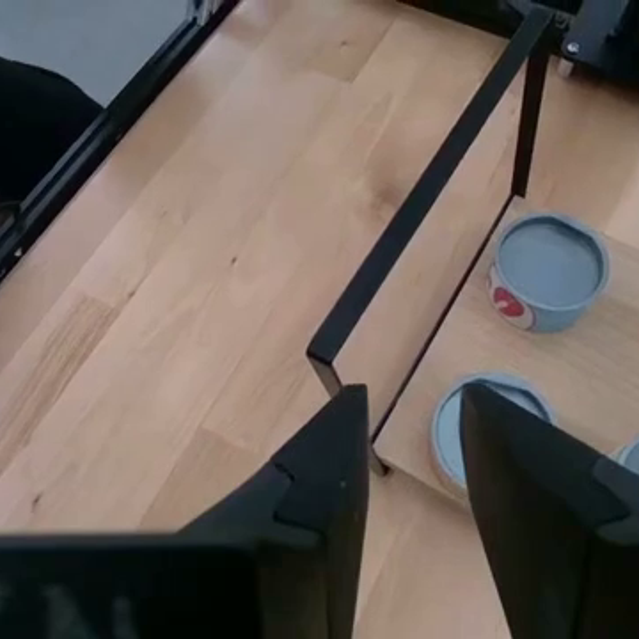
the blue-lidded tin at 551,254 physical width ... 6.5 centimeters
